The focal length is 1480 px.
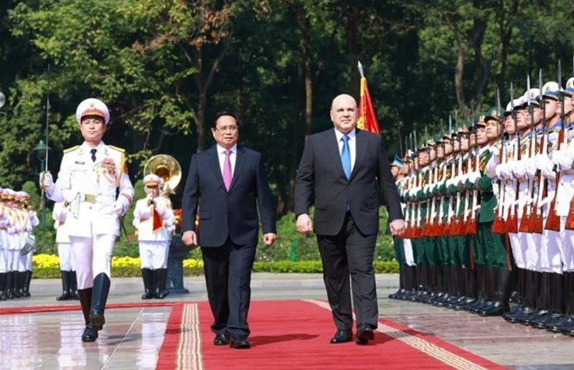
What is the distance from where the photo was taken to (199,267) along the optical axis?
34969mm

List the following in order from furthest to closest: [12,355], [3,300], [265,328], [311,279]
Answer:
1. [311,279]
2. [3,300]
3. [265,328]
4. [12,355]

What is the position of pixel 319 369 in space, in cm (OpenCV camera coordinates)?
(22, 127, 1023)

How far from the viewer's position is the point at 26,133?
50.5 m

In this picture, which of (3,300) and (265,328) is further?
(3,300)

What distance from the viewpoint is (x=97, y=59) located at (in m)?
48.5

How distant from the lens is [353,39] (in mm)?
49031

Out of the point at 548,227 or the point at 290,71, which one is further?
the point at 290,71

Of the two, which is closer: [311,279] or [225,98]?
[311,279]

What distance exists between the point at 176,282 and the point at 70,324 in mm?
10291

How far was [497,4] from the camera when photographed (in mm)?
48031

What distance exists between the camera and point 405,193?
67.1 feet

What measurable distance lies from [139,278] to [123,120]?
704 inches

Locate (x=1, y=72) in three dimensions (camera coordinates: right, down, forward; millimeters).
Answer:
(-10022, -3961, 52031)

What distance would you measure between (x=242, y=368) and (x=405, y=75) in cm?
4384

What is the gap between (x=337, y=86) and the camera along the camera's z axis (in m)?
52.7

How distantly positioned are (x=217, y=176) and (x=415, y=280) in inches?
329

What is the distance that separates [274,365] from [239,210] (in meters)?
2.30

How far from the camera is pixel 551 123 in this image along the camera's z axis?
1387 centimetres

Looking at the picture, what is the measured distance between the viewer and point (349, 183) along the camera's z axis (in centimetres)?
1257

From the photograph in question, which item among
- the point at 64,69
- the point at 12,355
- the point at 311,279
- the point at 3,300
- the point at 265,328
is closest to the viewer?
the point at 12,355

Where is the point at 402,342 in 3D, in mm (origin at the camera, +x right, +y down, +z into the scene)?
(956, 1308, 12328)

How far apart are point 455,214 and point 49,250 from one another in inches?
922
